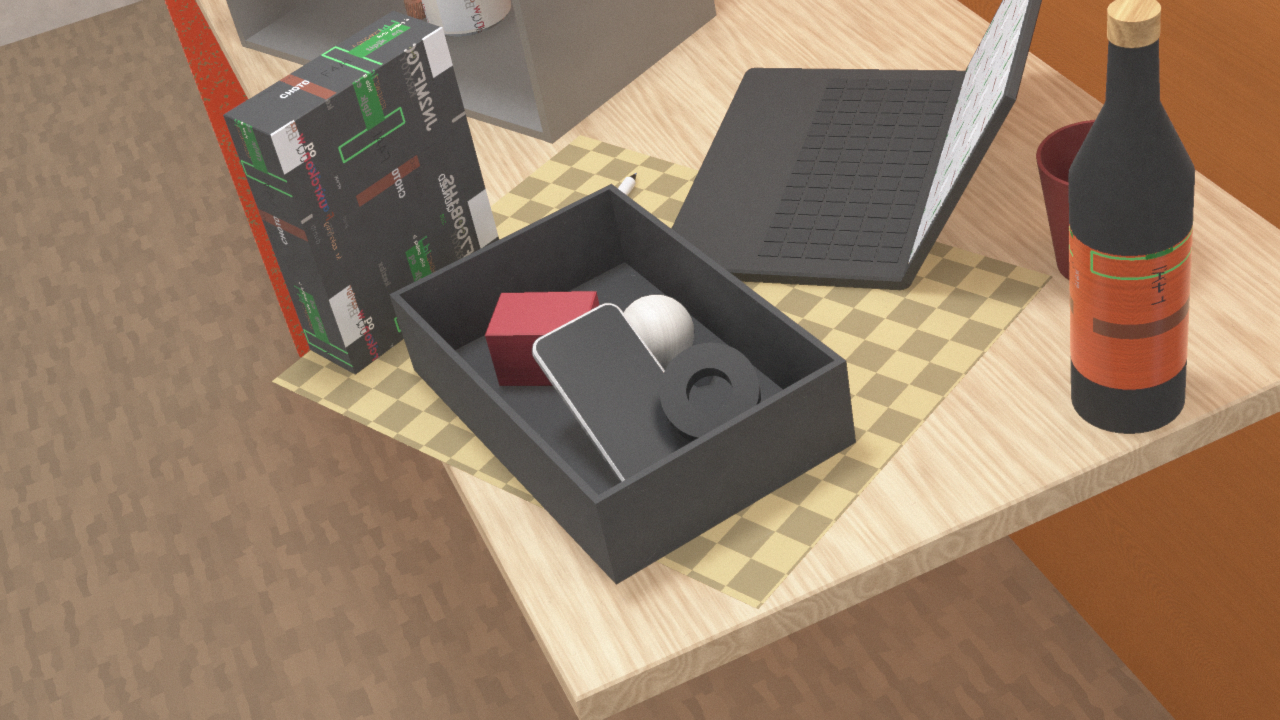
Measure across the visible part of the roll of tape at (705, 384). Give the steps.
Actual span ≈ 6.7 cm
Edges: (663, 409), (748, 361)
Span in pixels = √((748 − 663)² + (409 − 361)²) = 98 px
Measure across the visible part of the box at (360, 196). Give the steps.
Actual span ≈ 17.6 cm
Edges: (267, 232), (476, 154)
Span in pixels = √((476 − 267)² + (232 − 154)²) = 223 px
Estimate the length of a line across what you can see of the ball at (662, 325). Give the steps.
Actual span ≈ 3.8 cm
Edges: (643, 339), (685, 310)
Span in pixels = √((685 − 643)² + (339 − 310)²) = 51 px
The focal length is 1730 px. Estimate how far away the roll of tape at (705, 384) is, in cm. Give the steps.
Distance = focal length × actual span ÷ span in pixels = 1730 × 6.7 ÷ 98 = 118.3 cm
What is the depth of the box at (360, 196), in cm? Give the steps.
Distance = focal length × actual span ÷ span in pixels = 1730 × 17.6 ÷ 223 = 136.5 cm
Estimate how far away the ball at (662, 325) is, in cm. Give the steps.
Distance = focal length × actual span ÷ span in pixels = 1730 × 3.8 ÷ 51 = 128.9 cm
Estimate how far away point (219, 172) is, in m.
3.481
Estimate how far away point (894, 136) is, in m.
1.467
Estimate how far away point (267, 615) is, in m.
2.497
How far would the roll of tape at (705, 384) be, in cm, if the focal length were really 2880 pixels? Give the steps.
Distance = focal length × actual span ÷ span in pixels = 2880 × 6.7 ÷ 98 = 196.9 cm
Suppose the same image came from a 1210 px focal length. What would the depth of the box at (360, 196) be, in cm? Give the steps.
Distance = focal length × actual span ÷ span in pixels = 1210 × 17.6 ÷ 223 = 95.5 cm
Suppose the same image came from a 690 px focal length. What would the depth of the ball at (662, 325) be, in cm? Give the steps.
Distance = focal length × actual span ÷ span in pixels = 690 × 3.8 ÷ 51 = 51.4 cm
